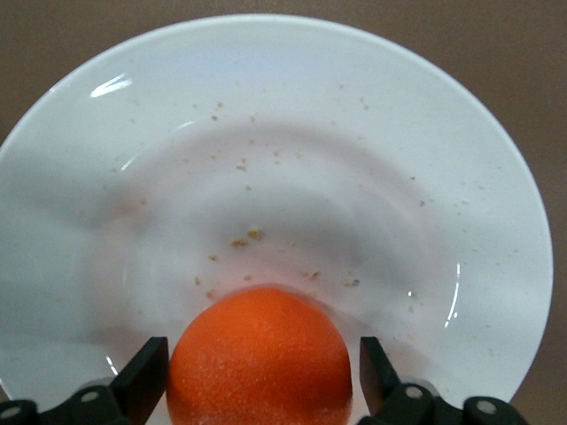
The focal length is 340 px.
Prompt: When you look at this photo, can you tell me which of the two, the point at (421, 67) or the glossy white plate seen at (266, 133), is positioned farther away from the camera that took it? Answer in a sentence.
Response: Between the point at (421, 67) and the glossy white plate seen at (266, 133), the greater distance from the camera belongs to the glossy white plate seen at (266, 133).

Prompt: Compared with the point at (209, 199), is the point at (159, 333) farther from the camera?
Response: yes

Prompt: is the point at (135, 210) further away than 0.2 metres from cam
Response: no

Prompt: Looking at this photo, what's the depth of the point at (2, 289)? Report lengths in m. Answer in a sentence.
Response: The point at (2, 289) has a depth from the camera of 0.13 metres.

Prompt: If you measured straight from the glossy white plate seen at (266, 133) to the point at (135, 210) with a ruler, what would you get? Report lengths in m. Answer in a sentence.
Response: The distance separating the glossy white plate seen at (266, 133) and the point at (135, 210) is roughly 0.07 metres.

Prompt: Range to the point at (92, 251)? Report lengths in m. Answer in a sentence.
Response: From the look of it, the point at (92, 251) is 0.16 metres from the camera.

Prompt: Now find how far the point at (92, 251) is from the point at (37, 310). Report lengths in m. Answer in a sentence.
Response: Measured point to point, the point at (37, 310) and the point at (92, 251) are 0.03 metres apart.

